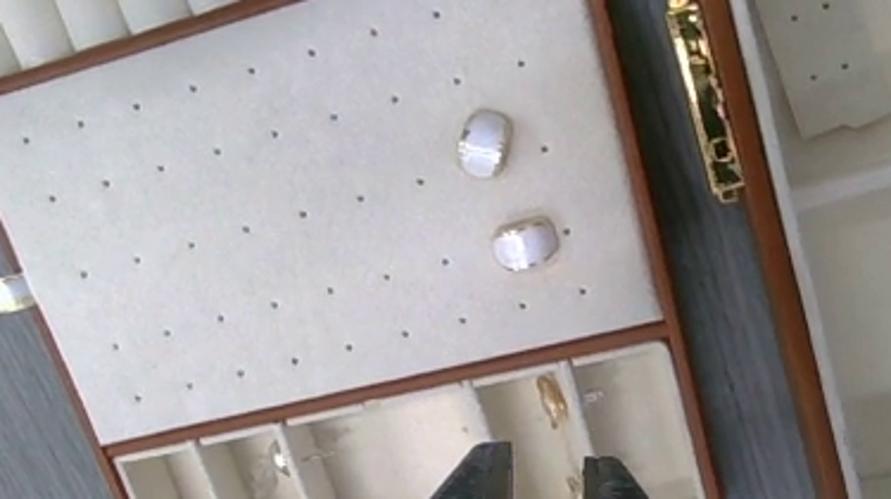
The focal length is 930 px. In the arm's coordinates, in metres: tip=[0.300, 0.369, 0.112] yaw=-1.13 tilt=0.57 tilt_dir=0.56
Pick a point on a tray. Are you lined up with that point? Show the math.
Tray: at (274, 196)
Where the gripper would land: (573, 344)
Gap right in the picture ≈ -0.068 m
Gap up in the picture ≈ 0.033 m
Picture right, in the arm's axes = (cos(yaw), sin(yaw)) = (cos(-1.13), sin(-1.13)) = (0.427, -0.904)
Picture up, in the arm's axes = (-sin(yaw), cos(yaw)) = (0.904, 0.427)
Move = gap right · picture right + gap up · picture up = -0.068 · (0.427, -0.904) + 0.033 · (0.904, 0.427) = (0.001, 0.076) m
New position = tip + move = (0.300, 0.369) + (0.001, 0.076) = (0.301, 0.445) m
Distance to move = √(0.001² + 0.076²) = 0.076 m
Lined up (within 0.02 m)? 0.076 ≥ 0.02, so no
